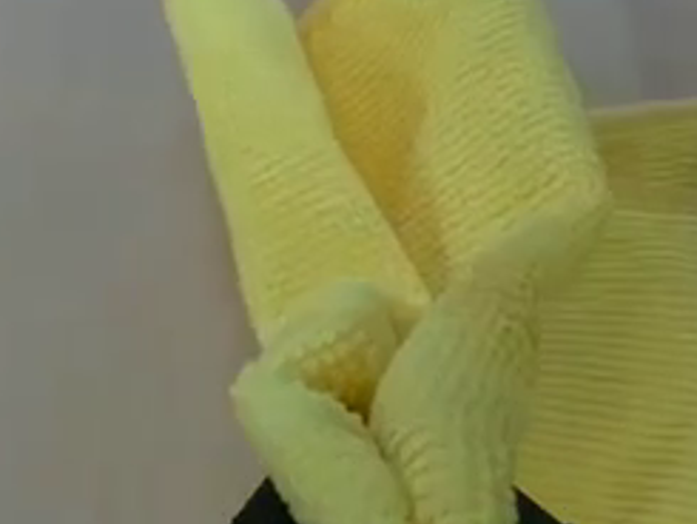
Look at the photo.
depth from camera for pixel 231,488 151 mm
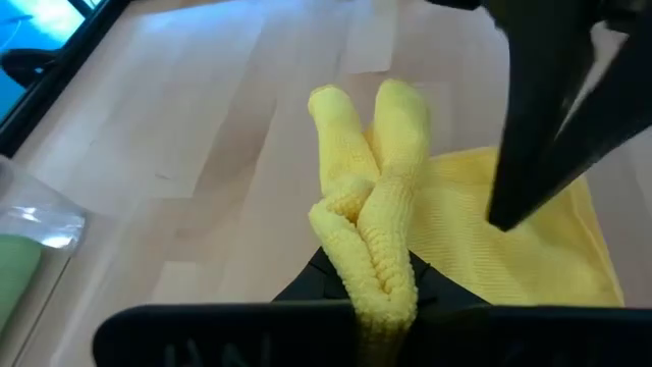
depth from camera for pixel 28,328 228 mm
